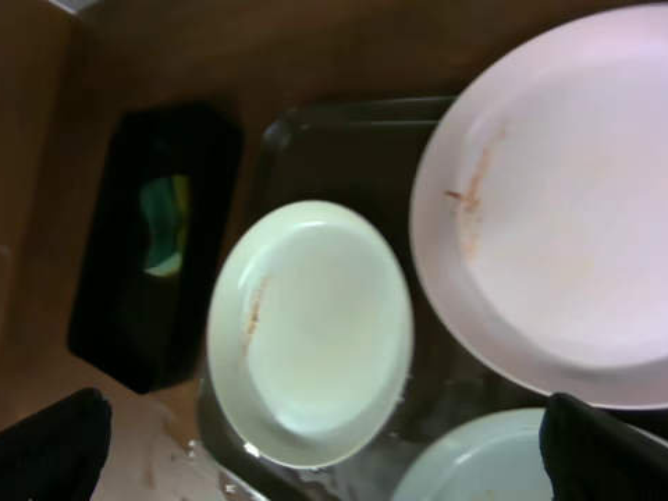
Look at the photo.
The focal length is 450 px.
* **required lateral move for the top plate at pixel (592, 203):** right
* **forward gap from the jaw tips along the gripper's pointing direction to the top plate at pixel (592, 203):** 0.156 m
